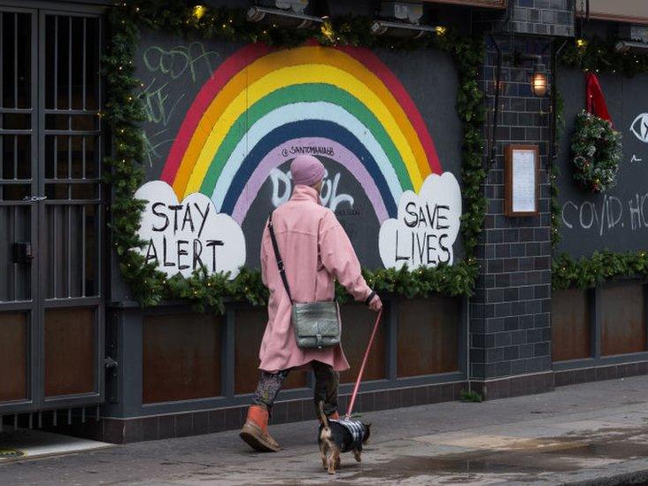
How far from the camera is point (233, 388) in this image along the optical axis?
12.0m

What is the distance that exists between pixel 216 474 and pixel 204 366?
1.98 m

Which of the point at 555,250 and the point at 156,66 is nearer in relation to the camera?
the point at 156,66

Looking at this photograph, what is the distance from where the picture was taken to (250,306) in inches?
478

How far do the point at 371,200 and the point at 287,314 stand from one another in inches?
102

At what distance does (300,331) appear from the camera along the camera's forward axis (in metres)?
10.5

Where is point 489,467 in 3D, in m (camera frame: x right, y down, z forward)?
(1.07, 1.45, 10.14)

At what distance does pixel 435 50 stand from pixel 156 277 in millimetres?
3705

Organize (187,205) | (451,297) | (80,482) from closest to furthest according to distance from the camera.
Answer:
(80,482), (187,205), (451,297)

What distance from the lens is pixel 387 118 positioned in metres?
13.1

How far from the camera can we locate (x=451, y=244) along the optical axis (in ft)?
45.2

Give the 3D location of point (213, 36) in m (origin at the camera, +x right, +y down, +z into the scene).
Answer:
(-0.83, -1.55, 11.78)

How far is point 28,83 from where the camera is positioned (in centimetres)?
1084

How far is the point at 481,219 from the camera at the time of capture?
13.8m

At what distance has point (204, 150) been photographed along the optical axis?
11.7 m

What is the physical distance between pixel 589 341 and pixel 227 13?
5.60 meters

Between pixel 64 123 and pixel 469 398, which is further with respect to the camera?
pixel 469 398

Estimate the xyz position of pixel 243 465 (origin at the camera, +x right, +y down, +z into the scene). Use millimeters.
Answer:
(-536, 1471, 10396)

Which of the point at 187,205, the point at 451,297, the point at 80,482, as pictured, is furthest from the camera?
the point at 451,297

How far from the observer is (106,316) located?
37.1 ft

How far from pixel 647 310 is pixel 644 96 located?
7.12 feet

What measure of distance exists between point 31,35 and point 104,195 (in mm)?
1260

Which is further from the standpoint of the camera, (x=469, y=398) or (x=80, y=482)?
(x=469, y=398)
